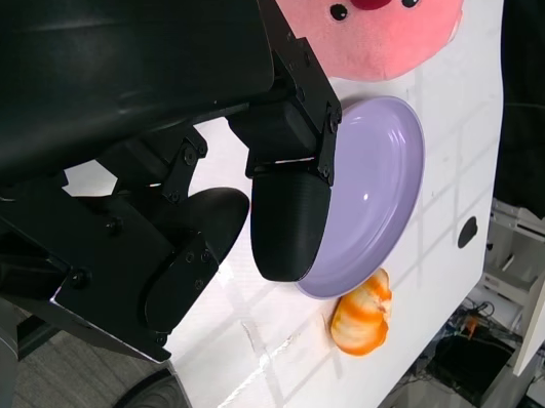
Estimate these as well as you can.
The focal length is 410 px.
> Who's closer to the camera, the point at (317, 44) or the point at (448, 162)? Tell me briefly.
The closer one is the point at (317, 44).
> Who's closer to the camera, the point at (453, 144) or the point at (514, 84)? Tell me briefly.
The closer one is the point at (453, 144).
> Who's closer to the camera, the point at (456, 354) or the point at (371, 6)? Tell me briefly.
The closer one is the point at (371, 6).
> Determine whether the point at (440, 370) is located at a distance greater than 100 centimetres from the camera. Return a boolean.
true
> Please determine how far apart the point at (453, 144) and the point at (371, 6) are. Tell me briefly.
Straight line: 36.3 centimetres.
